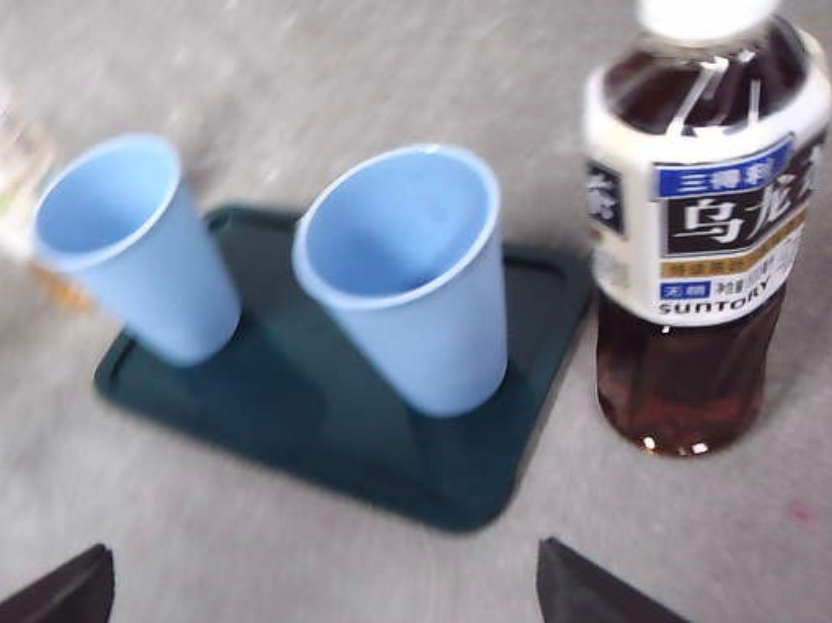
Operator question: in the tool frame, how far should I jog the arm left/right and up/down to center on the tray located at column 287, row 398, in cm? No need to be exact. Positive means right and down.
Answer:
[-2, +8]
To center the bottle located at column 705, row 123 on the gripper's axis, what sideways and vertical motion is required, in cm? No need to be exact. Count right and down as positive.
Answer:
[+9, -7]
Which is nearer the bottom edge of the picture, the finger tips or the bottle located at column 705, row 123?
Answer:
the finger tips
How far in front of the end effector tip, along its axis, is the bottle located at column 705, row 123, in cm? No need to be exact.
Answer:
9
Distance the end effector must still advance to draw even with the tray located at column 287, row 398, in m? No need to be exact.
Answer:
0.27
